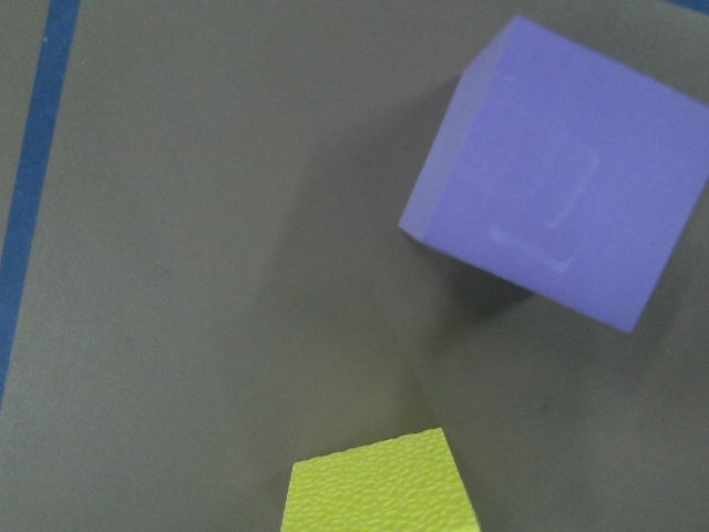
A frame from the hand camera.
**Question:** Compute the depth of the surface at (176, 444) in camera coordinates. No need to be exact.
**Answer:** 0.21 meters

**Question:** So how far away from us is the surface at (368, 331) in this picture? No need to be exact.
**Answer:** 0.20 meters

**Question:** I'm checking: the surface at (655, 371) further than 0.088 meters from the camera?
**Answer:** Yes

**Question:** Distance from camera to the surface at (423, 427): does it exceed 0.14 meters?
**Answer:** Yes

